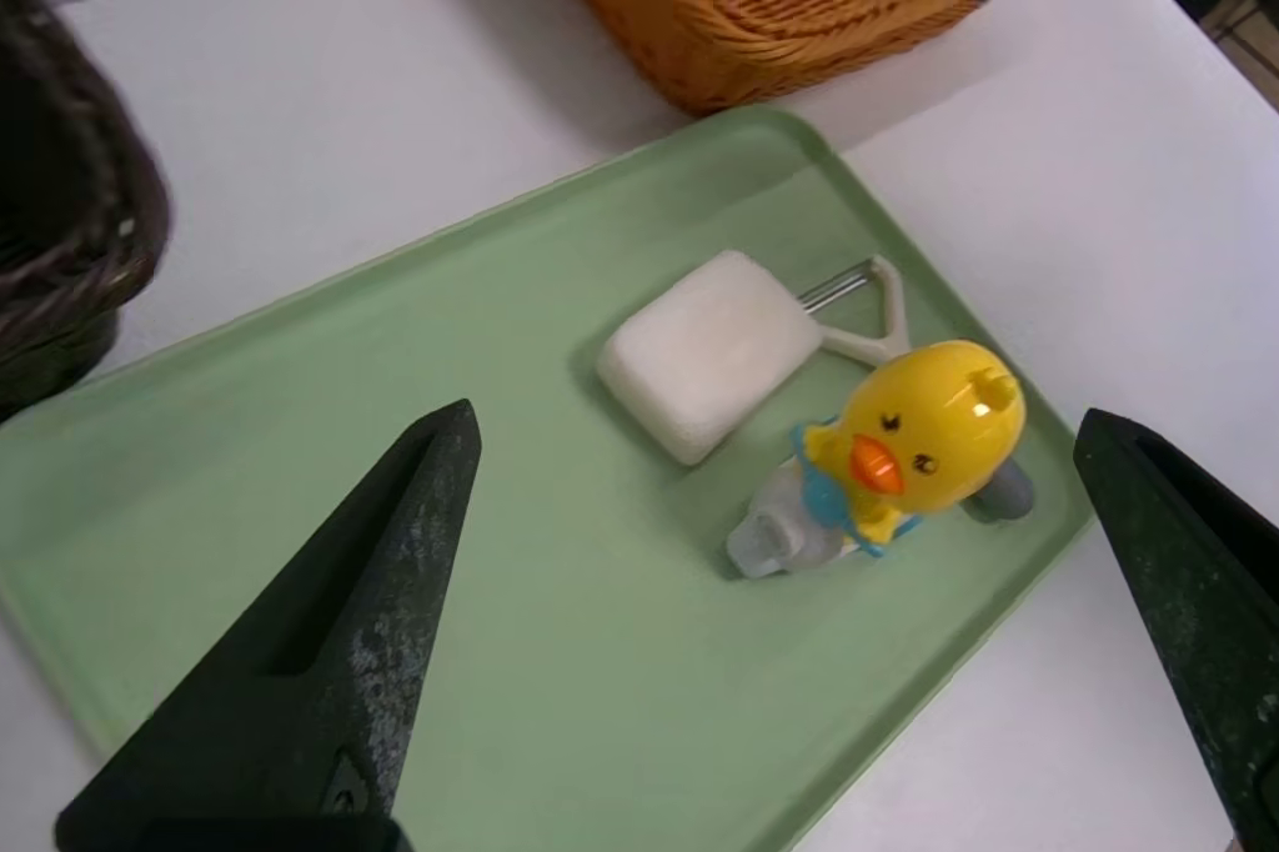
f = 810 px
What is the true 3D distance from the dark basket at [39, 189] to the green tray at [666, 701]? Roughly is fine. 0.26 m
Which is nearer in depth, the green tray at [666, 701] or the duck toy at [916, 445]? The duck toy
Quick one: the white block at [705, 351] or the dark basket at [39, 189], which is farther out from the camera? The white block
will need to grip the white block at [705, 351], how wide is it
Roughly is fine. 0.06 m
